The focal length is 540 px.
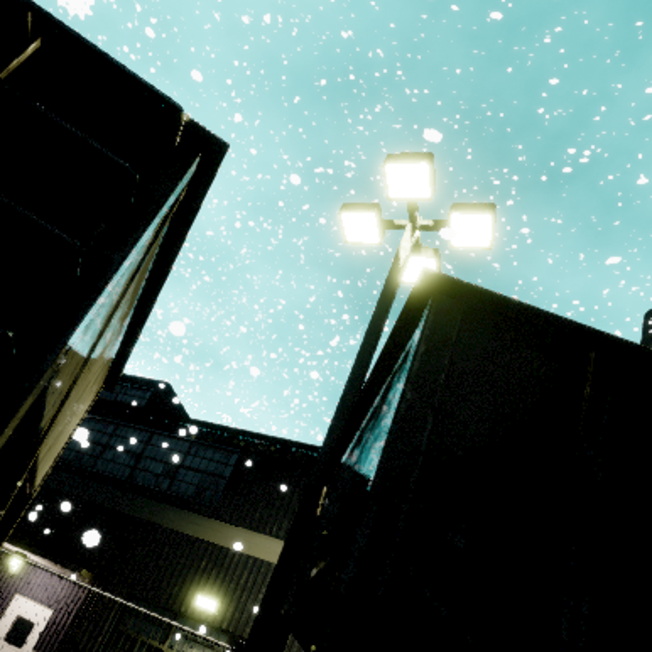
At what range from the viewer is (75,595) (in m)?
12.8

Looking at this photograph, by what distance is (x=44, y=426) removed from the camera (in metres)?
2.30

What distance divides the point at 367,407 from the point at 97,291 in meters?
1.92

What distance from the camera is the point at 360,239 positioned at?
972 cm

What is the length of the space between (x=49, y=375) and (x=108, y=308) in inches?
24.0

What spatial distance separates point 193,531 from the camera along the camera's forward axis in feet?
36.9

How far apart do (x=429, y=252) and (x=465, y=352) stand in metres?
7.57

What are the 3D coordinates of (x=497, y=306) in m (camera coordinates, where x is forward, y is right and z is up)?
(2.30, 0.68, 0.06)

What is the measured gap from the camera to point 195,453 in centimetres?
1279

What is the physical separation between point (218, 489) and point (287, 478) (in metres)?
1.72

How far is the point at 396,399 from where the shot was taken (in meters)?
2.11

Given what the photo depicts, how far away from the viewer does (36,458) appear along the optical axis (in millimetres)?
2687

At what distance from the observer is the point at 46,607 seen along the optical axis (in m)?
12.8

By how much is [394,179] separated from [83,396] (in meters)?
6.44

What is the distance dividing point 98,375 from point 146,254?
1570mm

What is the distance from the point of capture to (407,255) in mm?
8760

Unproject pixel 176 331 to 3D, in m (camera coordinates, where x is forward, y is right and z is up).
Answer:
(3.37, -0.96, -0.05)

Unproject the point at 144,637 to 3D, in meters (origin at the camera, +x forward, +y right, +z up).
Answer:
(10.01, -3.70, -6.34)
